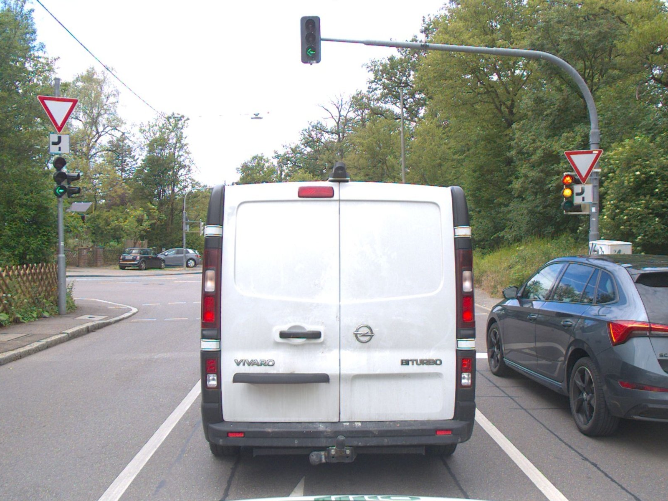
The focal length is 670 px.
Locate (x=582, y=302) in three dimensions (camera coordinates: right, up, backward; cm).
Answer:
(226, -45, -613)

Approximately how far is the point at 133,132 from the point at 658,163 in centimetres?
5534

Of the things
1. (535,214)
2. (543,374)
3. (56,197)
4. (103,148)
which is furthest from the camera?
(103,148)

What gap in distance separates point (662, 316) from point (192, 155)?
6291 cm

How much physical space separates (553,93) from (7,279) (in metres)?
17.9

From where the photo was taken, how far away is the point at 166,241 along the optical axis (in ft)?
217

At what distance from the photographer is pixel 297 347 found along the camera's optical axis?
423cm

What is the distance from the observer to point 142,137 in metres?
68.8

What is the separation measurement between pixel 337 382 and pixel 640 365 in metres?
2.42

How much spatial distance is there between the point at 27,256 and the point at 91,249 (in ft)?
116

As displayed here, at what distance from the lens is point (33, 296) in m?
13.5

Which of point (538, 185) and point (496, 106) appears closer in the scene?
point (538, 185)

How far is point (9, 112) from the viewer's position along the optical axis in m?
14.6

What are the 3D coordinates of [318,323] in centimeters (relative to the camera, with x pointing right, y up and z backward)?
(-10, -44, -425)

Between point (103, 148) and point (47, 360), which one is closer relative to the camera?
point (47, 360)

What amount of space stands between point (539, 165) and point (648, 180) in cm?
729

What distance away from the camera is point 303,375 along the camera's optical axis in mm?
4163

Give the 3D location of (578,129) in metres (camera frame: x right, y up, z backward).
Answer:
(7.98, 3.78, -22.08)

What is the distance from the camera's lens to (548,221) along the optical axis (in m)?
27.4

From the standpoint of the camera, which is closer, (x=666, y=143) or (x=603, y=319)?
(x=603, y=319)

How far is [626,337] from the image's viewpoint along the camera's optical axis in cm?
518

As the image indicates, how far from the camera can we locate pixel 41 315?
13708 mm

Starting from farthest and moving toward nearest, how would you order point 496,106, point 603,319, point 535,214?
point 496,106 > point 535,214 > point 603,319
